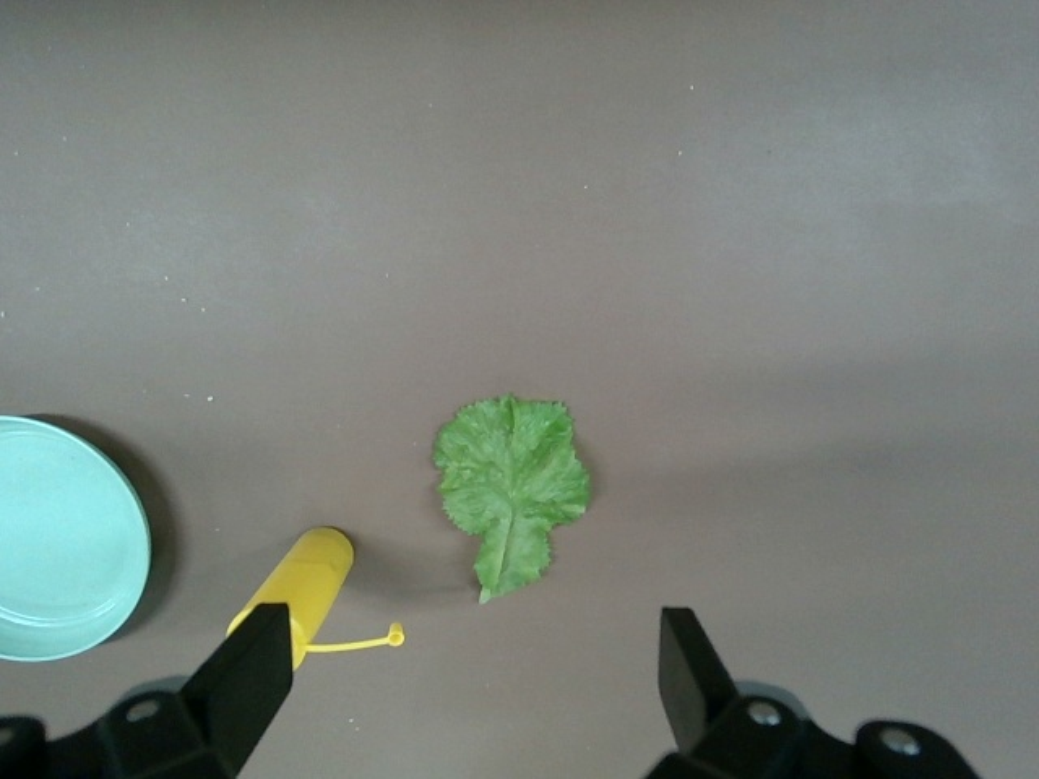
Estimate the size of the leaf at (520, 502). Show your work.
Actual size ≈ 14.7 cm
Opposite edges: (486, 399), (543, 570)
Size in the image = √((543 - 486)² + (570 - 399)²) = 180 px
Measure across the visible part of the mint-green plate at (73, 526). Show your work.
Actual size ≈ 17.4 cm
Opposite edges: (75, 437), (75, 653)
Size in the image = 653 - 437 = 216 px
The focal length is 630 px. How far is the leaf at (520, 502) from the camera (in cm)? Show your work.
Distance = focal length · actual size / size in the image = 630 · 14.7 / 180 = 51.5 cm
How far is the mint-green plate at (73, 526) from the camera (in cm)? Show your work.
Distance = focal length · actual size / size in the image = 630 · 17.4 / 216 = 50.8 cm
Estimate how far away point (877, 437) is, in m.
0.498
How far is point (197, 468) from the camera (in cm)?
49.5
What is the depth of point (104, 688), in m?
0.527
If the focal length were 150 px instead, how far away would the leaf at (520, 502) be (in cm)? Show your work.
Distance = focal length · actual size / size in the image = 150 · 14.7 / 180 = 12.2 cm
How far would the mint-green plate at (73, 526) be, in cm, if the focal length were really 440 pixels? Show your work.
Distance = focal length · actual size / size in the image = 440 · 17.4 / 216 = 35.4 cm
